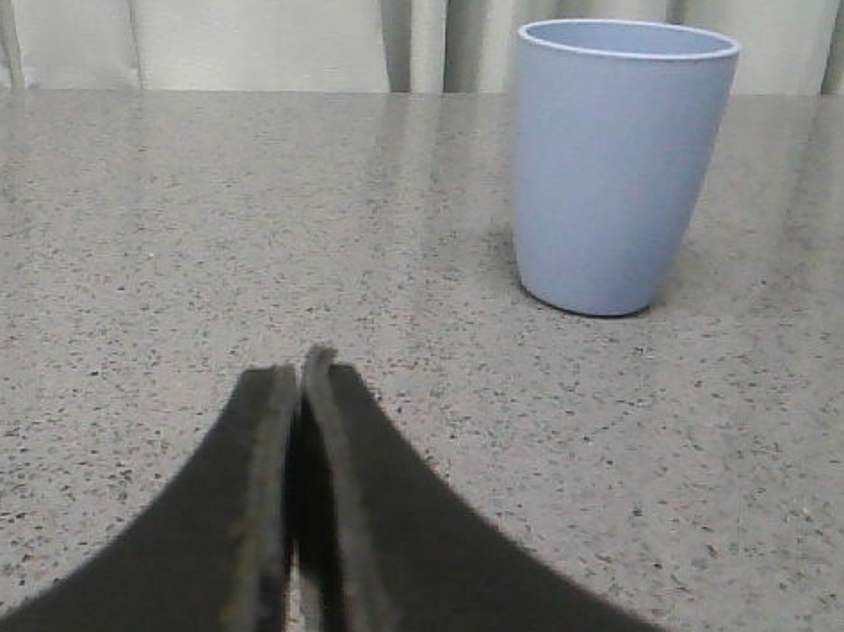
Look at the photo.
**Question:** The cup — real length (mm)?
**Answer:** 120mm

